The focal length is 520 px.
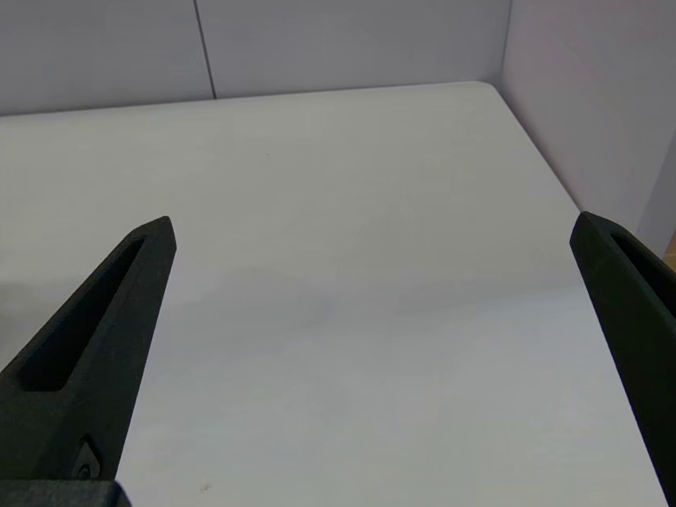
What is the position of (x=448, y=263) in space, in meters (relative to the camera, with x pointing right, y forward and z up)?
(0.086, 0.405, -0.008)

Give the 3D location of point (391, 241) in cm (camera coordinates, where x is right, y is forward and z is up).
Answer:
(4.4, 43.2, 1.0)

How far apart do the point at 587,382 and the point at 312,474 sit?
0.172m

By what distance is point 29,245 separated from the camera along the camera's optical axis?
46.0 cm

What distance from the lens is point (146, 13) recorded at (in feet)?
2.069

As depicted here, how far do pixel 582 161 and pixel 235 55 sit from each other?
0.447 m

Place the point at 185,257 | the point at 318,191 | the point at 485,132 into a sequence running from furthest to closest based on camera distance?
the point at 485,132
the point at 318,191
the point at 185,257

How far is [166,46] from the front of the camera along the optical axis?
657 mm

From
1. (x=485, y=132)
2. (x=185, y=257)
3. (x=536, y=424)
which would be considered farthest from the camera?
(x=485, y=132)

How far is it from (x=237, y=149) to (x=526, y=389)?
1.342 ft

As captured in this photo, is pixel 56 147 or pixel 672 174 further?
pixel 56 147

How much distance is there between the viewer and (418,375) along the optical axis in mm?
322

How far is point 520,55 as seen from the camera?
60.8 cm

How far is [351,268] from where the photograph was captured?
0.407 m

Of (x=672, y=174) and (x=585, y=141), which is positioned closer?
(x=672, y=174)

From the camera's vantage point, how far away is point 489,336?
13.52 inches

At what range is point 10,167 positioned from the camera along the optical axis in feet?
1.916

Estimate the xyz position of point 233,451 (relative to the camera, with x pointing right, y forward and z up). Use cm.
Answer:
(-5.9, 28.7, -11.1)

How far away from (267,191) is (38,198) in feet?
0.791

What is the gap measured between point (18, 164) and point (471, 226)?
0.513 metres

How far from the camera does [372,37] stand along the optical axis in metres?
0.666

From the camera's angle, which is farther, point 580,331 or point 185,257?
point 185,257

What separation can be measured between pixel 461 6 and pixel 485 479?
1.869 ft
